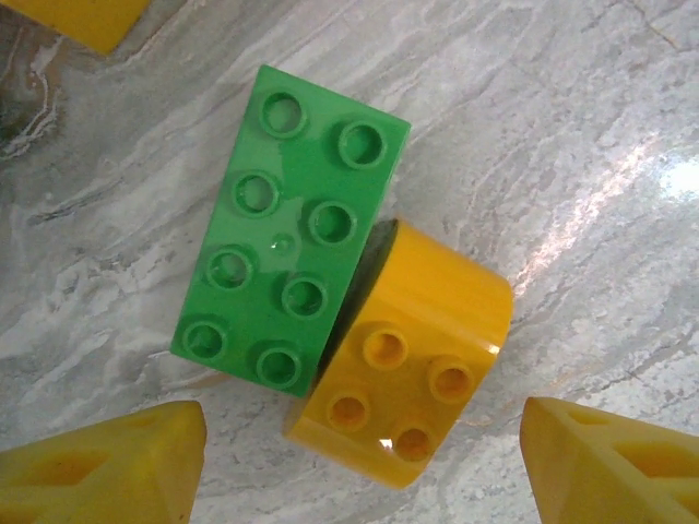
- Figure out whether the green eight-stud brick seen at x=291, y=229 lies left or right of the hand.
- Left
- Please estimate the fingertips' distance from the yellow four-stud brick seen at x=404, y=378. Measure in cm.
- 1.4 cm
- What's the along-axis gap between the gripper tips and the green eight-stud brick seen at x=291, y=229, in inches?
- 0.5 in
